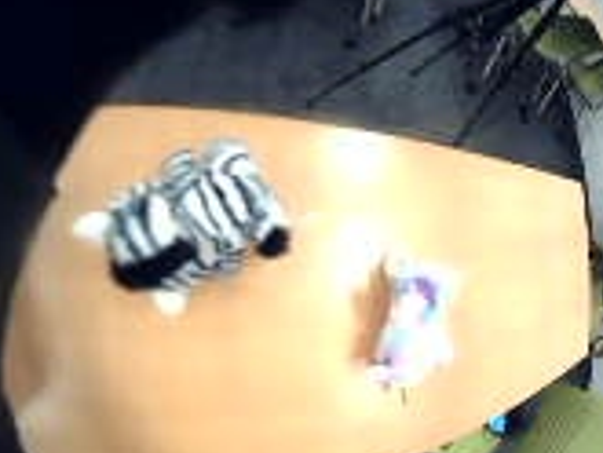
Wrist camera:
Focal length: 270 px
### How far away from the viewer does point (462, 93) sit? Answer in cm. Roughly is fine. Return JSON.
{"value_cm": 132}

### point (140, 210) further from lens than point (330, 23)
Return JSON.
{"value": false}

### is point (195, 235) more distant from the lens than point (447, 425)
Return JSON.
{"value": false}

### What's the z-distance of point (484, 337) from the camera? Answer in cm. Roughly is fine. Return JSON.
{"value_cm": 34}

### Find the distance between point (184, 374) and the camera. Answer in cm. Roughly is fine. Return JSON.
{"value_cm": 26}

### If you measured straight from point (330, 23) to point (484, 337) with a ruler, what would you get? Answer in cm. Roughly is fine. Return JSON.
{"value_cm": 146}

